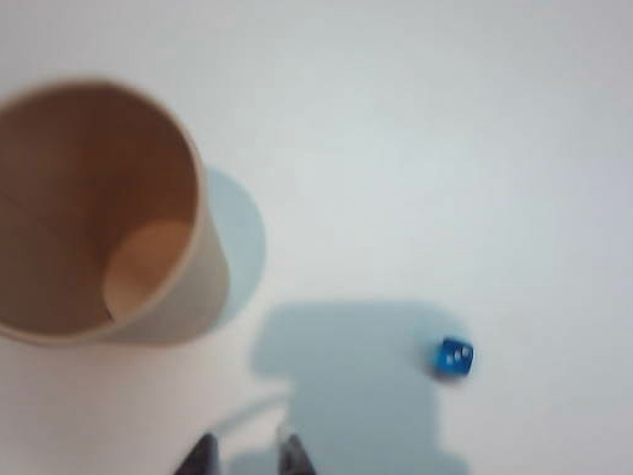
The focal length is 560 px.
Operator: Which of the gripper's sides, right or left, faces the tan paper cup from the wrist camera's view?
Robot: left
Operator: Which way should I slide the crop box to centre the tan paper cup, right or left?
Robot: left
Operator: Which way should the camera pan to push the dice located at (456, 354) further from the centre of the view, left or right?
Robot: left
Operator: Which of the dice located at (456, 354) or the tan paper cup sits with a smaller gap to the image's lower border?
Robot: the dice
